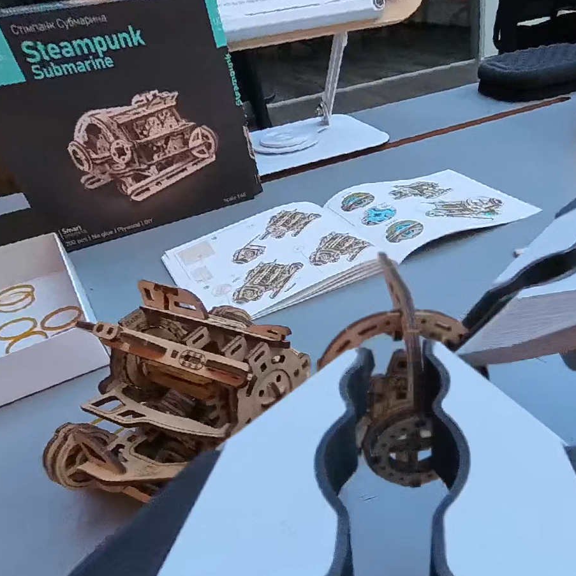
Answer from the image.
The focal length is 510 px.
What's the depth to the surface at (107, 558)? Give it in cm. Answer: around 7.5cm
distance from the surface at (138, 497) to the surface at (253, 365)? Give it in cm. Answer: around 9.4cm
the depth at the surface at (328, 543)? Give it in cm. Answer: around 7.1cm
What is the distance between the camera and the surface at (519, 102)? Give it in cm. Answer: around 73.0cm
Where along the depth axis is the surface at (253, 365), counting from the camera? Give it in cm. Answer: around 20.6cm
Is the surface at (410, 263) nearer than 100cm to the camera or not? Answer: yes
